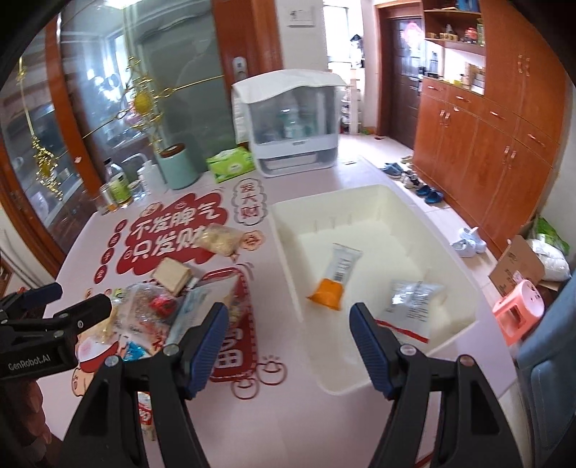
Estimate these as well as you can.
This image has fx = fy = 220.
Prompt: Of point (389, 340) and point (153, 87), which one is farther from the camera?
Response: Point (153, 87) is deeper.

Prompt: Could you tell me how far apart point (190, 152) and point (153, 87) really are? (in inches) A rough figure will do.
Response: Just about 11 inches.

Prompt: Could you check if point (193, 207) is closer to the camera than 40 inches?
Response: Yep

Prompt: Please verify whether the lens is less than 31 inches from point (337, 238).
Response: Yep

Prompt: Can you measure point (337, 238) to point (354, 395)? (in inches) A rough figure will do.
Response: Close to 11 inches.

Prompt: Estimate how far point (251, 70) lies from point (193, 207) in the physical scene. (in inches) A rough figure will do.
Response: About 18 inches, straight-line.

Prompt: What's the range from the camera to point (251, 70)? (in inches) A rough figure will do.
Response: Maybe 19 inches.

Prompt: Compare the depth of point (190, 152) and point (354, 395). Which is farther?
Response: point (190, 152)

